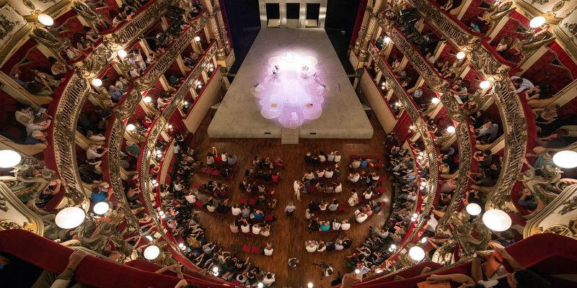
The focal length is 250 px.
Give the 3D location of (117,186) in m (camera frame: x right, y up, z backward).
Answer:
(-5.80, -1.43, -8.36)

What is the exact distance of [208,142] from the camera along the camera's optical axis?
14.9 meters

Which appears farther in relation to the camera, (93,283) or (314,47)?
(314,47)

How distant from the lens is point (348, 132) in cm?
1467

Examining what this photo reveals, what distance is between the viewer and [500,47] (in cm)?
814

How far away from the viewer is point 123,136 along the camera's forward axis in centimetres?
1020

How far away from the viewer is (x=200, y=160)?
14.1 metres

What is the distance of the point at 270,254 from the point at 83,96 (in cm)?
904

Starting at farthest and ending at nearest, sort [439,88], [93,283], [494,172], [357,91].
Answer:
[357,91]
[439,88]
[494,172]
[93,283]

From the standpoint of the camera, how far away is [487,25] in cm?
910

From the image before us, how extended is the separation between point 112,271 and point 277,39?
1897 cm

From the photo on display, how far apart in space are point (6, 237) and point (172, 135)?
10.6 metres

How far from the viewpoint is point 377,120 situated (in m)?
16.5

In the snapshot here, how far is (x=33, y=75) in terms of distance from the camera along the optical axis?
7.09 m

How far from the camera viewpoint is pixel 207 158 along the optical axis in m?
13.7

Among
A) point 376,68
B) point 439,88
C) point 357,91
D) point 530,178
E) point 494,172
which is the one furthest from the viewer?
point 357,91

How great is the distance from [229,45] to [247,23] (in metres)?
2.97

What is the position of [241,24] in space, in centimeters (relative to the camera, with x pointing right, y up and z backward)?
(-366, 926, -1916)

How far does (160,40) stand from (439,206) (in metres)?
14.0

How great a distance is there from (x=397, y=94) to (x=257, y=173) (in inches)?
351

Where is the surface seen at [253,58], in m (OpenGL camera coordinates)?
(-2.55, 6.23, -18.00)

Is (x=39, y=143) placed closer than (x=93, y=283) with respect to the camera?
No

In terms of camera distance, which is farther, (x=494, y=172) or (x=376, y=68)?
(x=376, y=68)
